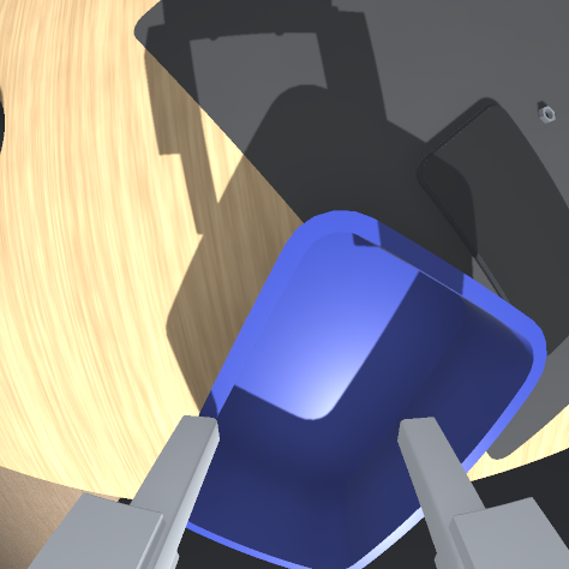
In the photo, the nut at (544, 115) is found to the right of the gripper.
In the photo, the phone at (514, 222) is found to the right of the gripper.
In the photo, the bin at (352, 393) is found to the right of the gripper.
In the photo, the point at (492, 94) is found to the right of the gripper.
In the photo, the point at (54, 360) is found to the left of the gripper.
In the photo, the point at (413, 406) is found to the right of the gripper.
